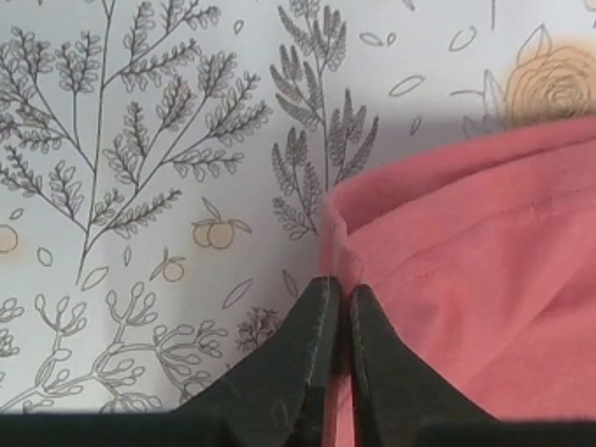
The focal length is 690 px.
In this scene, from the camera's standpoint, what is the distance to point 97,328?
238 millimetres

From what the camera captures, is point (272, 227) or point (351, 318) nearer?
point (351, 318)

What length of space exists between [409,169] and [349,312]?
102 mm

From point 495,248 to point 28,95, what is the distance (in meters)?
0.16

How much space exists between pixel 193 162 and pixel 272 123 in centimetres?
2.9

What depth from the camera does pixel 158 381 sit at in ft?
0.80

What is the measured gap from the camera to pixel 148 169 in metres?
0.23

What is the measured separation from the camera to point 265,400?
0.08 meters

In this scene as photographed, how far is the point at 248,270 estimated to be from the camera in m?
0.24

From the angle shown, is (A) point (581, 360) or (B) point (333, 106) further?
(A) point (581, 360)

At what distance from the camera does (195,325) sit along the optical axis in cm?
24.1

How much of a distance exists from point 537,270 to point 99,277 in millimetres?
152

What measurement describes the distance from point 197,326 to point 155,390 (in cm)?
2.8

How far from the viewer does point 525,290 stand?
0.24 metres

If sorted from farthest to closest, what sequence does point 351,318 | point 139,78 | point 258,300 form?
point 258,300 > point 139,78 > point 351,318

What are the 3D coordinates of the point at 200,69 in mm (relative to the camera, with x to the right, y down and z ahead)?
(-31, -49, 222)

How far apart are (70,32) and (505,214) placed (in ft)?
0.50

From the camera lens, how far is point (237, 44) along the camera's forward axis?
0.726 ft

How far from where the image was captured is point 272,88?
0.23 meters

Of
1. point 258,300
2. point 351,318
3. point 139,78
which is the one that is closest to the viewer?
point 351,318

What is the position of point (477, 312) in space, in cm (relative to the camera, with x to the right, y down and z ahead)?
(6.4, 3.2, 24.2)

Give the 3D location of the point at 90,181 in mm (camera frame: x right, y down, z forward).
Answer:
(-67, -14, 227)

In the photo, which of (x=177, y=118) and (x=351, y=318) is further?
(x=177, y=118)
